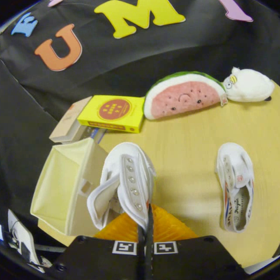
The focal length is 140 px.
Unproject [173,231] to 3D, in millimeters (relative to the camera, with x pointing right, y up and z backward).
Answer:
(23, -78, -80)

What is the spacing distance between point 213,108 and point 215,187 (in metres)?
0.328

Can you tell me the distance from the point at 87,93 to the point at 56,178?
63.3 cm

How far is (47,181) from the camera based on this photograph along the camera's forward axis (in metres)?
0.345

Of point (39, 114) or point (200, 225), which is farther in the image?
point (39, 114)

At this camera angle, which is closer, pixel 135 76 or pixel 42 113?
pixel 135 76

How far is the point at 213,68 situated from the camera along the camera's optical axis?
1.852ft

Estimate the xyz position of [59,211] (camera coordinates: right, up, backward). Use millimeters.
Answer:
(-263, -254, -328)

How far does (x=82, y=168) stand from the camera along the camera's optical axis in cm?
28.6

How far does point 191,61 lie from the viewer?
561 millimetres

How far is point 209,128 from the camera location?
40.8 cm

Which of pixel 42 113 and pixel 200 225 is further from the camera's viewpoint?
pixel 42 113

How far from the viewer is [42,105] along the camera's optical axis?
2.885ft

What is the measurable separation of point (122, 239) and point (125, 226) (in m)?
0.019

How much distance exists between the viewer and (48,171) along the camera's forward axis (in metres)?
0.366

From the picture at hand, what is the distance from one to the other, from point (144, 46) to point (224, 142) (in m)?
0.612

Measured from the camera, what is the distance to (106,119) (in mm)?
525
